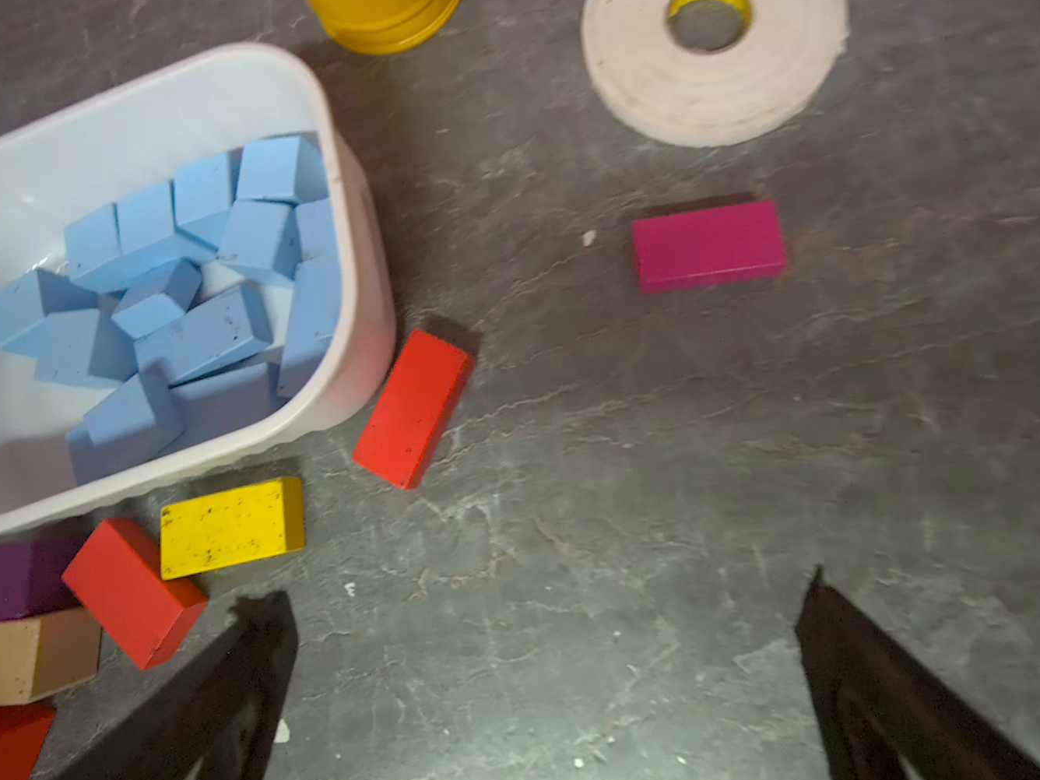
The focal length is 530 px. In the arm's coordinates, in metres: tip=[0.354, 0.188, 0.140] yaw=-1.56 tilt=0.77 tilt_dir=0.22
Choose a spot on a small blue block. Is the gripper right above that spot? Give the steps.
Small blue block: at (158, 300)
Going straight down, the gripper lands at: (605, 552)
Error right in the image: about -0.204 m
Error up in the image: about 0.102 m
Image right, in the arm's axes = (cos(yaw), sin(yaw)) = (cos(-1.56), sin(-1.56)) = (0.011, -1.000)
Image up, in the arm's axes = (-sin(yaw), cos(yaw)) = (1.000, 0.011)
Move = error right * image right + error up * image up = -0.204 * (0.011, -1.000) + 0.102 * (1.000, 0.011) = (0.100, 0.205) m
Target = tip + move = (0.354, 0.188) + (0.100, 0.205) = (0.454, 0.393) m
Length of the move = sqrt(0.100^2 + 0.205^2) = 0.228 m
Lined up (within 0.02 m)? 0.228 >= 0.02, so no
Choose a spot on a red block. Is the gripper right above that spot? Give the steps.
Red block: at (148, 611)
Going straight down, the gripper lands at: (605, 552)
Error right in the image: about -0.195 m
Error up in the image: about -0.025 m
Image right, in the arm's axes = (cos(yaw), sin(yaw)) = (cos(-1.56), sin(-1.56)) = (0.011, -1.000)
Image up, in the arm's axes = (-sin(yaw), cos(yaw)) = (1.000, 0.011)
Move = error right * image right + error up * image up = -0.195 * (0.011, -1.000) + (-0.025) * (1.000, 0.011) = (-0.027, 0.195) m
Target = tip + move = (0.354, 0.188) + (-0.027, 0.195) = (0.327, 0.383) m
Length of the move = sqrt((-0.027)^2 + 0.195^2) = 0.197 m
Lined up (within 0.02 m)? 0.197 >= 0.02, so no
